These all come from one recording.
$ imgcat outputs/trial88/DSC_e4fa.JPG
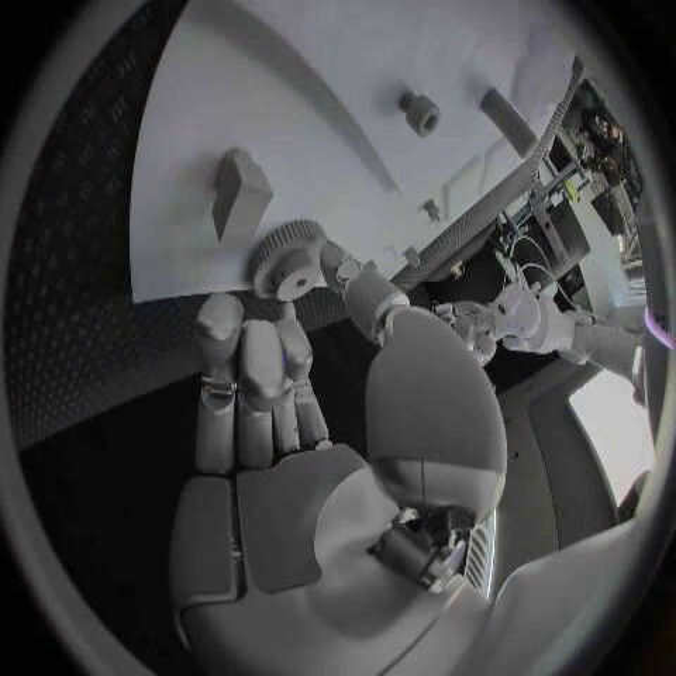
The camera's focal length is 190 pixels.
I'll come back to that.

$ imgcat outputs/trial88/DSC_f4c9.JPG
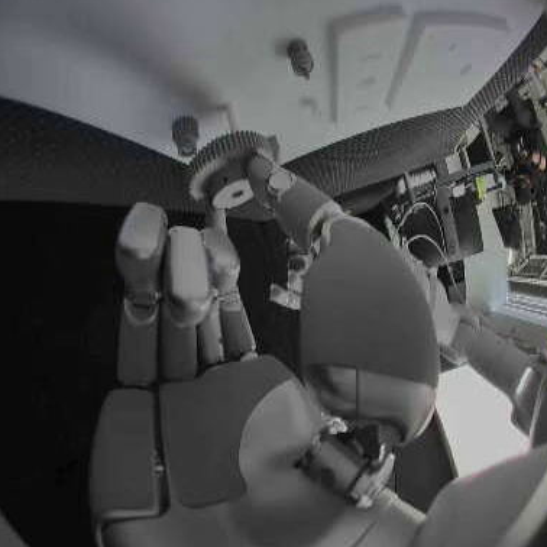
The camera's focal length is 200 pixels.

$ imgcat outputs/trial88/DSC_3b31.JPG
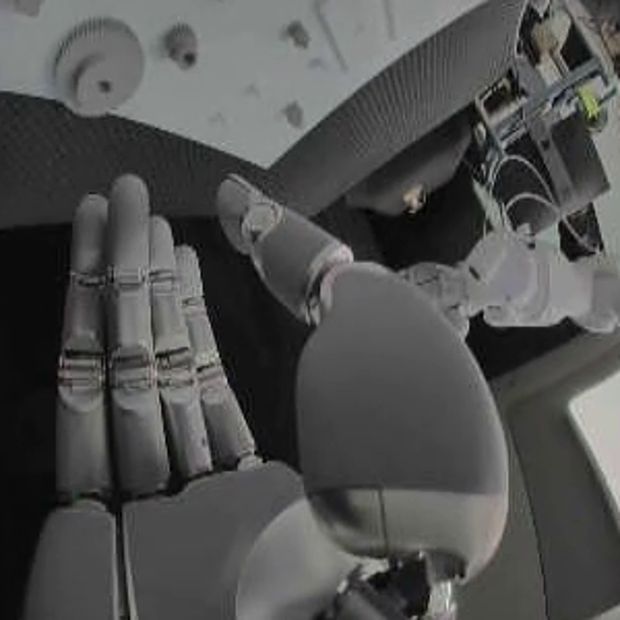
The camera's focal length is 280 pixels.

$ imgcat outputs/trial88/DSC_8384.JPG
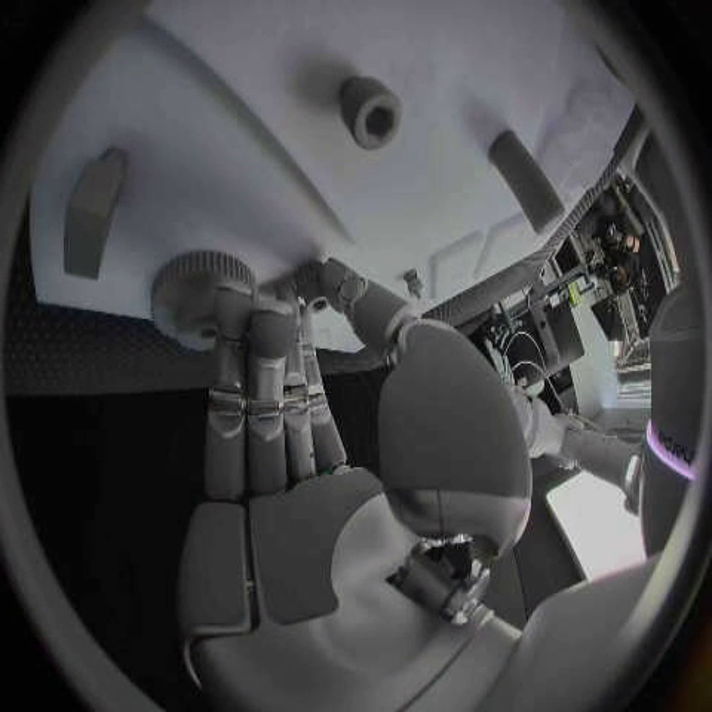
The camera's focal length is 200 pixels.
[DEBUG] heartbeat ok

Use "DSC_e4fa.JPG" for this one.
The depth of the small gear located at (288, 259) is 11 centimetres.
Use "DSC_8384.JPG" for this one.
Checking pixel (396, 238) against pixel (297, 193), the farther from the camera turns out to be pixel (396, 238).
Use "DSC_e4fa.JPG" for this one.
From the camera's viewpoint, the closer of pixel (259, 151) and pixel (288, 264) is pixel (259, 151).
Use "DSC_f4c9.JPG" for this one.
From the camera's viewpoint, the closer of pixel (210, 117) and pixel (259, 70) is pixel (259, 70).
